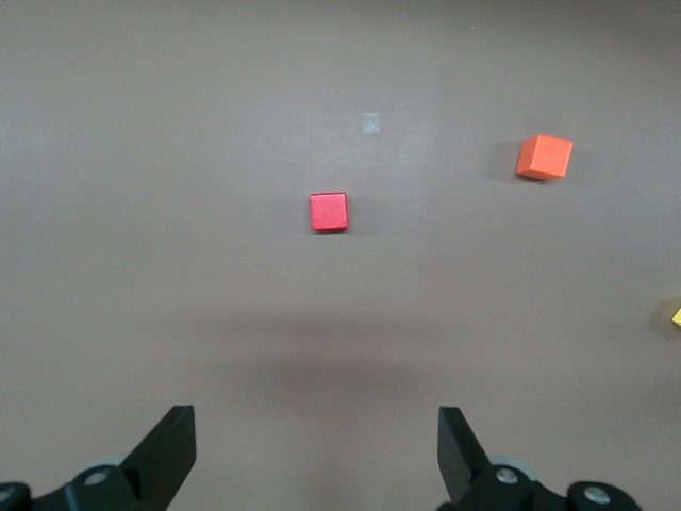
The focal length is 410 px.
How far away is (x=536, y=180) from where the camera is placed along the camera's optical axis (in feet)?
1.964

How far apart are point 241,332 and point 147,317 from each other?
0.142 m

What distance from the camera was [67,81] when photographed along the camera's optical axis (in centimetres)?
57.8

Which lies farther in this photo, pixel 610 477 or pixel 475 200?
pixel 610 477

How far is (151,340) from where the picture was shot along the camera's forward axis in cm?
61.8

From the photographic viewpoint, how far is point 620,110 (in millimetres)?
589

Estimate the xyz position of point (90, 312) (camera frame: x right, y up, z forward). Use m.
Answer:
(-0.378, -0.078, 0.613)

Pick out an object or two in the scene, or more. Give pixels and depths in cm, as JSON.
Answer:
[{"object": "red block", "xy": [329, 210], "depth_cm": 55.8}]

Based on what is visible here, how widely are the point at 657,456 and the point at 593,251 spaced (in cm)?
34.4

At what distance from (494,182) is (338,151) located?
230 mm

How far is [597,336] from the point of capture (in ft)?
2.044

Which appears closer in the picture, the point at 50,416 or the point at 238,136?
the point at 238,136

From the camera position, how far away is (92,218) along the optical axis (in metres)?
0.598

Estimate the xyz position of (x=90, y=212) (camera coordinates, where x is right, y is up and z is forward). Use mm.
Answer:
(-369, 70, 597)

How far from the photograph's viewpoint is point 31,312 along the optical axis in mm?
612

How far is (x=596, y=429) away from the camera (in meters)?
0.638

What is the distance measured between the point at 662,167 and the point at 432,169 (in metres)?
0.338
